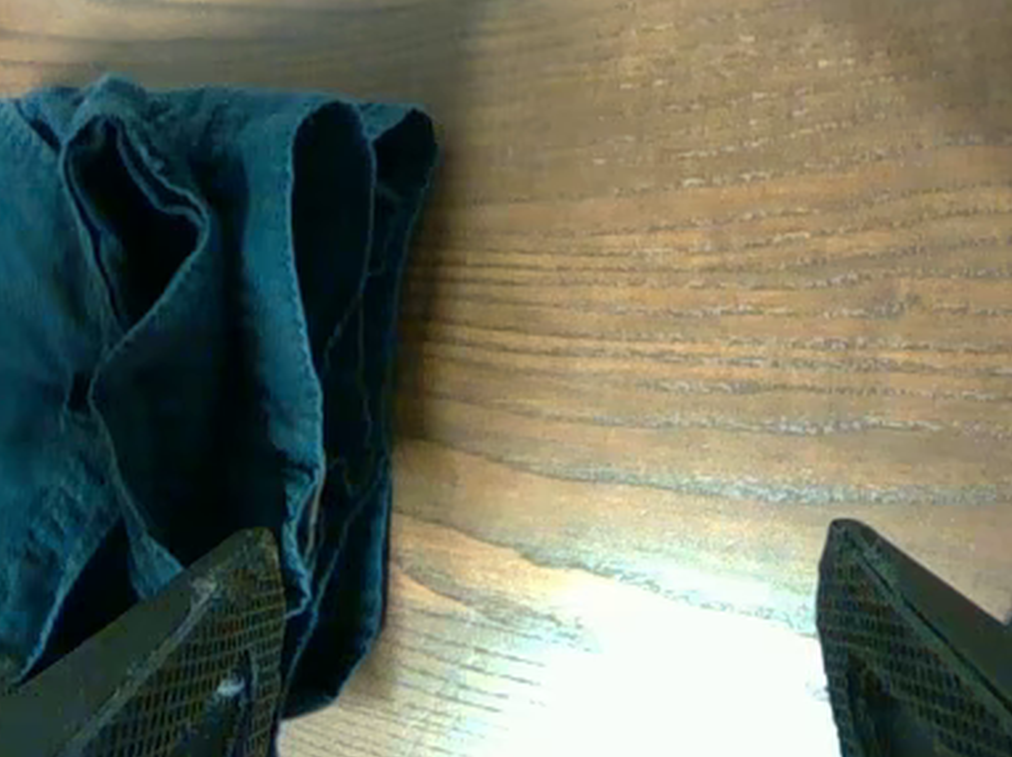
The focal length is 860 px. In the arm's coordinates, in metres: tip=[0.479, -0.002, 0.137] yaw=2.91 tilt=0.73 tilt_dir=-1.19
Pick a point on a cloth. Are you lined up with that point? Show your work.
Cloth: at (117, 377)
Where the gripper would land if it went straight down: (801, 488)
Error right in the picture ≈ -0.158 m
Error up in the picture ≈ 0.028 m
Picture right, in the arm's axes = (cos(yaw), sin(yaw)) = (cos(2.91), sin(2.91)) = (-0.973, 0.230)
Picture up, in the arm's axes = (-sin(yaw), cos(yaw)) = (-0.230, -0.973)
Move = error right * picture right + error up * picture up = -0.158 * (-0.973, 0.230) + 0.028 * (-0.230, -0.973) = (0.147, -0.064) m
Goal = tip + move = (0.479, -0.002) + (0.147, -0.064) = (0.626, -0.066) m
Distance to move = sqrt(0.147^2 + (-0.064)^2) = 0.160 m
Lined up (within 0.02 m)? 0.160 >= 0.02, so no
